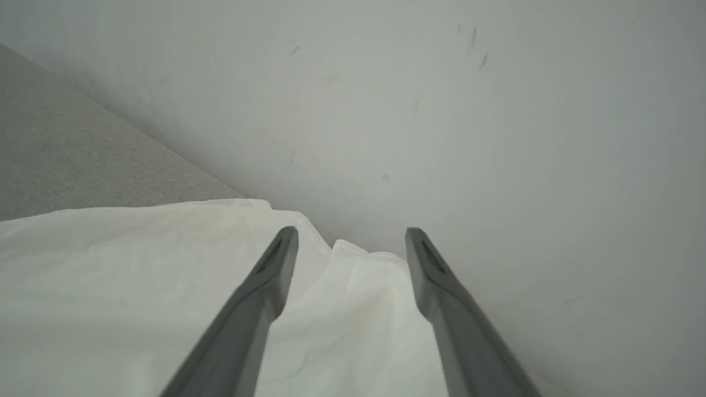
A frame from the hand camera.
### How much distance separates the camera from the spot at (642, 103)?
20 centimetres

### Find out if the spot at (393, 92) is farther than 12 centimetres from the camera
yes

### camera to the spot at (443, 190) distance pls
31 centimetres

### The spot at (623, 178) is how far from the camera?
23 centimetres

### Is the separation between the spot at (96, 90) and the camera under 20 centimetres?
no

